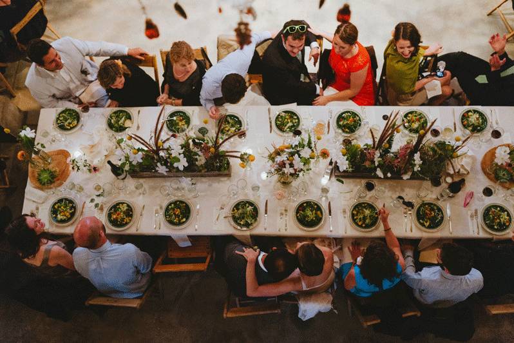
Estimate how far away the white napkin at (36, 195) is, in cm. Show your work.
Edge pixels: (25, 190), (47, 199)
Actual size across the view ≈ 20.1 cm
Size in the image = √((47 − 25)² + (199 − 190)²) = 24 px
Focal length ≈ 340 px
Depth = focal length × actual size / size in the image = 340 × 20.1 / 24 = 284.8 cm
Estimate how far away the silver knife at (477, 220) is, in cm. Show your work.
Edge pixels: (475, 208), (477, 235)
Actual size across the view ≈ 21.2 cm
Size in the image = √((477 − 475)² + (235 − 208)²) = 27 px
Depth = focal length × actual size / size in the image = 340 × 21.2 / 27 = 267.0 cm
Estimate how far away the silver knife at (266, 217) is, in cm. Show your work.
Edge pixels: (266, 199), (265, 230)
Actual size across the view ≈ 25.4 cm
Size in the image = √((266 − 265)² + (230 − 199)²) = 31 px
Depth = focal length × actual size / size in the image = 340 × 25.4 / 31 = 278.6 cm
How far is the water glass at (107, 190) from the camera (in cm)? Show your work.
Edge pixels: (107, 182), (107, 197)
Actual size across the view ≈ 12.2 cm
Size in the image = 197 − 182 = 15 px
Depth = focal length × actual size / size in the image = 340 × 12.2 / 15 = 276.5 cm
